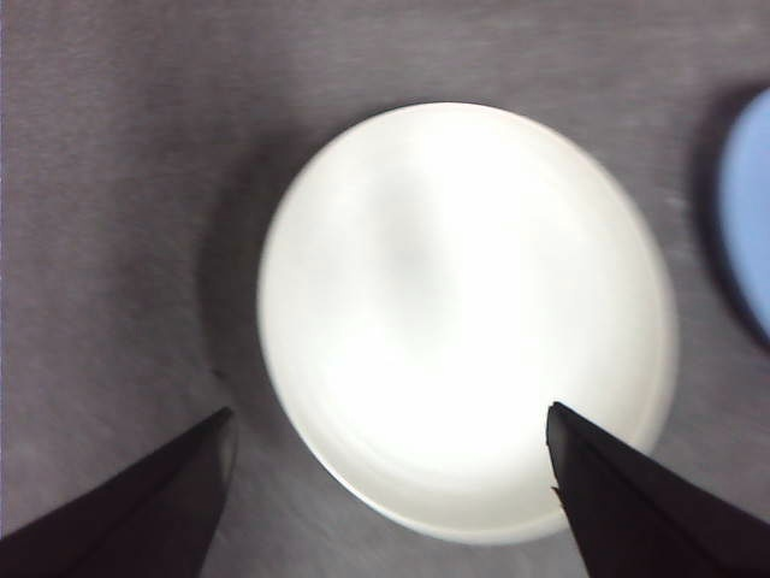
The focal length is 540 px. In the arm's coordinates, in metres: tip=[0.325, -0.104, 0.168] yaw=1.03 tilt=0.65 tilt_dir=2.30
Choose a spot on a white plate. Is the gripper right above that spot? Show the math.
White plate: at (463, 313)
Spot straight below the gripper: (333, 429)
Gap right in the picture ≈ 0.068 m
Gap up in the picture ≈ 0.058 m
Picture right, in the arm's axes = (cos(yaw), sin(yaw)) = (cos(1.03), sin(1.03)) = (0.515, 0.857)
Picture up, in the arm's axes = (-sin(yaw), cos(yaw)) = (-0.857, 0.515)
Move = gap right × picture right + gap up × picture up = 0.068 × (0.515, 0.857) + 0.058 × (-0.857, 0.515) = (-0.015, 0.088) m
Goal = tip + move = (0.325, -0.104) + (-0.015, 0.088) = (0.310, -0.016) m
Distance to move = √((-0.015)² + 0.088²) = 0.089 m
Lined up (within 0.02 m)? 0.089 ≥ 0.02, so no
